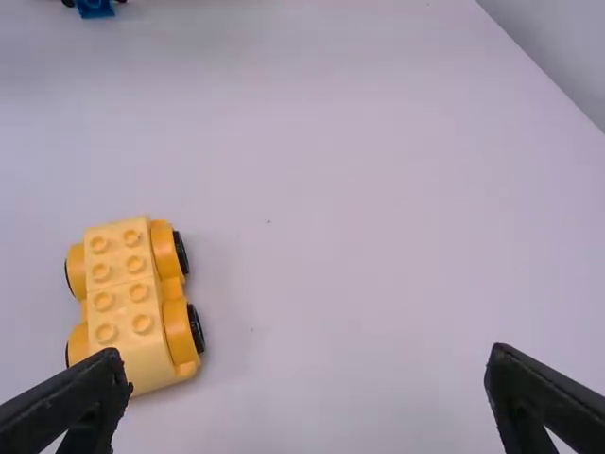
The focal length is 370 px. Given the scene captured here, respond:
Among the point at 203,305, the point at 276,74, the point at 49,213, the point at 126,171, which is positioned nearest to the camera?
the point at 203,305

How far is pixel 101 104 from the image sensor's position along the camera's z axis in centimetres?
30.2

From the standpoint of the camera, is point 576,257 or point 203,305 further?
point 576,257

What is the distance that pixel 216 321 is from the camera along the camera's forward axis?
0.707 ft

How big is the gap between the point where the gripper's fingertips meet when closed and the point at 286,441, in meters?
0.115

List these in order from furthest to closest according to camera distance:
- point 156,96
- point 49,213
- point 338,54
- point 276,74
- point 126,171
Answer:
point 338,54 > point 276,74 > point 156,96 > point 126,171 > point 49,213

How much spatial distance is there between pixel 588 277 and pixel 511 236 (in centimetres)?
5.5

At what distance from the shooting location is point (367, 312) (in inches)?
8.89

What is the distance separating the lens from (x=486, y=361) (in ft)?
0.708

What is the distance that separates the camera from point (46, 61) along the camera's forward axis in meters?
0.323

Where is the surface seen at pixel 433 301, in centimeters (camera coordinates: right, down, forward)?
(8.2, 4.4, 23.4)

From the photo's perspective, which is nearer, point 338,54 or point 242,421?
point 242,421

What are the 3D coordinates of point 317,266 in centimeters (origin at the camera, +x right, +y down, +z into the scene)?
(0.9, 2.2, 24.0)

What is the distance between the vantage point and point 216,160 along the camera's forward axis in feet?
0.918

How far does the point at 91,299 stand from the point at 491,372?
168 mm

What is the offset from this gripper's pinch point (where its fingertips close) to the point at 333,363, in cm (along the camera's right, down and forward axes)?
(1.6, 3.9, 11.3)

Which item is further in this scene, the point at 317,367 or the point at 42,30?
the point at 42,30

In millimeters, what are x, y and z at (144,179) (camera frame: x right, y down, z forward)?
(-114, -37, 265)

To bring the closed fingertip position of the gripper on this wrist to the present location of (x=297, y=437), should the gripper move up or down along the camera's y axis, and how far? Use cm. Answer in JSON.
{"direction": "down", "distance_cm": 7.0}

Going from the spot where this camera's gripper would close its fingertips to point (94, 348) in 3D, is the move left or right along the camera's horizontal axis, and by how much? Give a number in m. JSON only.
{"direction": "left", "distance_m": 0.095}

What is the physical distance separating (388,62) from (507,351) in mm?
343

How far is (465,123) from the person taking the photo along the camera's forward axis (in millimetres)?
328

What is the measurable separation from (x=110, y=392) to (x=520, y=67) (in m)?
0.453

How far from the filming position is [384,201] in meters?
0.272

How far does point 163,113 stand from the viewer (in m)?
0.301

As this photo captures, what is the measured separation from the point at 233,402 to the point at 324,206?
0.139m

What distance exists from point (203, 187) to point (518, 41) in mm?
415
